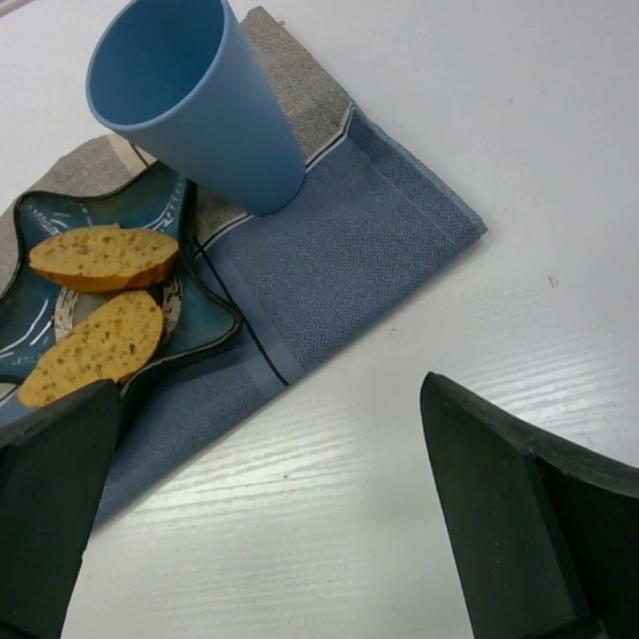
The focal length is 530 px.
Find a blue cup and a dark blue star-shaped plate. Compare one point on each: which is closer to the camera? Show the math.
Blue cup: at (199, 100), depth ≈ 24.0 cm
Dark blue star-shaped plate: at (5, 333), depth ≈ 36.9 cm
Comparison: 24.0 < 36.9
Closer to the camera: blue cup
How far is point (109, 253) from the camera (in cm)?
34.2
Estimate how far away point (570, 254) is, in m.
0.287
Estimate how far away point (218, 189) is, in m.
0.319
